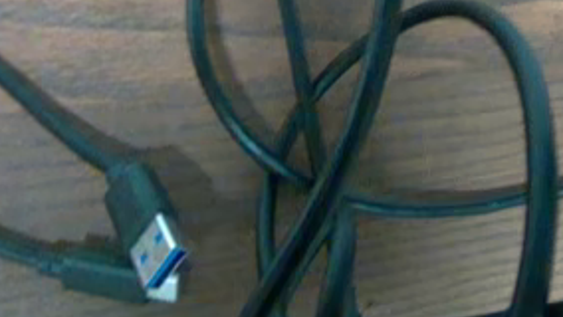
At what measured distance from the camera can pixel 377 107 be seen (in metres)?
0.184

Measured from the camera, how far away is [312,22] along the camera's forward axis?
197 mm

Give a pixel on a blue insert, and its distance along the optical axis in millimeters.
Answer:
[167, 266], 164 millimeters

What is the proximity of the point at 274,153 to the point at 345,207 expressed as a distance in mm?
24

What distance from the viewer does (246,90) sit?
0.190 meters

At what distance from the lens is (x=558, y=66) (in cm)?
19.6

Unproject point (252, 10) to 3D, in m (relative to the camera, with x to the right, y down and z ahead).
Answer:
(-0.007, -0.042, 0.197)

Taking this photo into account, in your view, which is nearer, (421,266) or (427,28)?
(421,266)

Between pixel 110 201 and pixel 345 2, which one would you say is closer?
pixel 110 201

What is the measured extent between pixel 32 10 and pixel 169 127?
48mm

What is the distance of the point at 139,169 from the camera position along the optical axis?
177 mm

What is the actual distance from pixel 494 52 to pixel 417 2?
0.028 metres

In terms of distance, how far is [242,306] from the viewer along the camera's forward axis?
0.565 ft

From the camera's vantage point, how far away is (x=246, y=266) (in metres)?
0.175

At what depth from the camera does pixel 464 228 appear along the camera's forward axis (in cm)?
17.9

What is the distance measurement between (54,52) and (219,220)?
2.47 inches

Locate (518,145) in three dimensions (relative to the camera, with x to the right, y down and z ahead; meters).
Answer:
(0.072, -0.004, 0.187)
